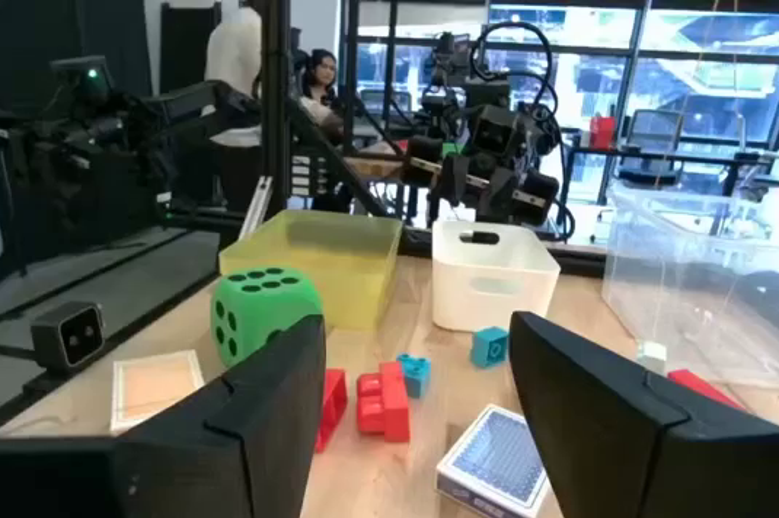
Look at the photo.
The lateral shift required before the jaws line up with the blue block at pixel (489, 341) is 9.2 centimetres to the right.
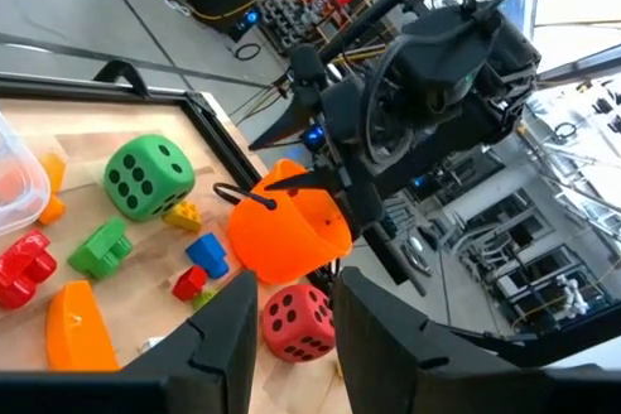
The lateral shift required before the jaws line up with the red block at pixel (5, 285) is 20.1 centimetres to the left.
